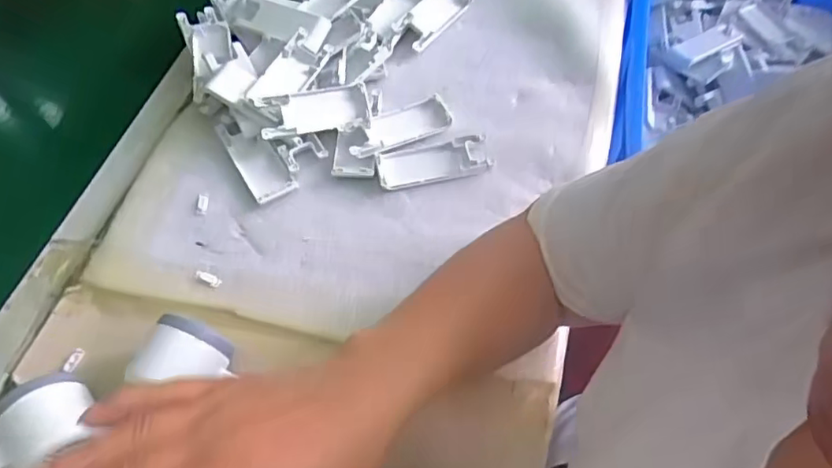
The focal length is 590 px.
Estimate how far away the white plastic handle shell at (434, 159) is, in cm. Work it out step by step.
Endpoints: (378, 176), (487, 152)
True span ≈ 10.1 cm
Span in pixels = √((487 − 378)² + (176 − 152)²) = 112 px
Distance from the camera = focal length × true span / span in pixels = 590 × 10.1 / 112 = 53.2 cm
